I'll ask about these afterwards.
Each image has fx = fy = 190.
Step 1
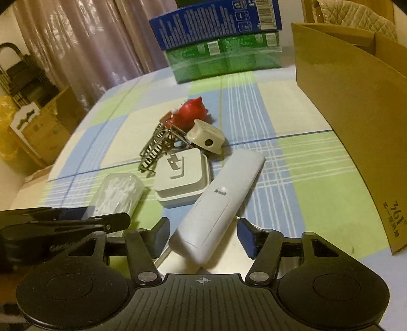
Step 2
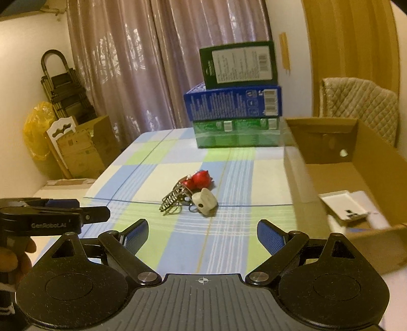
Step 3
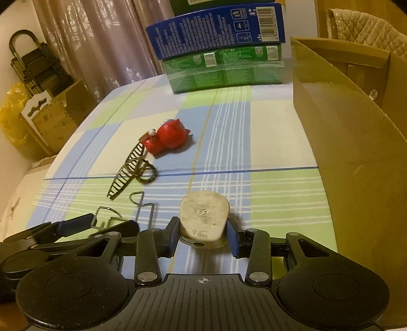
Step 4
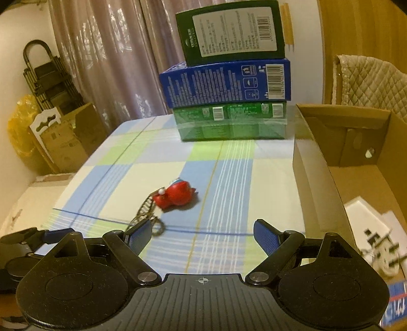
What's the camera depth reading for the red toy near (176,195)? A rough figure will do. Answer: about 30 cm
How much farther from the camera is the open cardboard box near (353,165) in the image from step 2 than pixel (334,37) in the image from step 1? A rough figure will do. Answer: 27 cm
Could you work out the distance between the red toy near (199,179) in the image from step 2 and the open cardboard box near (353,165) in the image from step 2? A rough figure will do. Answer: about 42 cm
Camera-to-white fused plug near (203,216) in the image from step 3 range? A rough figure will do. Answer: about 13 cm
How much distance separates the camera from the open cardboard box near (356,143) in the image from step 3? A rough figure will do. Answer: about 10 cm
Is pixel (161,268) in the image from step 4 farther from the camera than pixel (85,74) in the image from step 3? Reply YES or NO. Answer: NO
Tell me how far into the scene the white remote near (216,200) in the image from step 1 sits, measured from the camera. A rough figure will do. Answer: about 17 cm
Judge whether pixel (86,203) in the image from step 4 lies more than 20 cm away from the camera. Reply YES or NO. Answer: YES
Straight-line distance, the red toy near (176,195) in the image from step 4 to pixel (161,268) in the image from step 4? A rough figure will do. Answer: about 12 cm
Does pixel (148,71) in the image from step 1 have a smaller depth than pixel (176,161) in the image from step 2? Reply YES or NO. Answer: NO
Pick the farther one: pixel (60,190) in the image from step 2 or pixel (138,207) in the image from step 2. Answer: pixel (60,190) in the image from step 2
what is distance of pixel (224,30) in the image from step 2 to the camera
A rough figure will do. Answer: about 114 cm
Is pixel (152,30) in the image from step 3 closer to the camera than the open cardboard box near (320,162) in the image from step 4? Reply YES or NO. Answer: NO
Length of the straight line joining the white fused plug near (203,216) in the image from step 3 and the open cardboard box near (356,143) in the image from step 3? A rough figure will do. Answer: about 12 cm
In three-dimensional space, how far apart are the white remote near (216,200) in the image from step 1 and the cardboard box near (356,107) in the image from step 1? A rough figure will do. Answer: about 18 cm
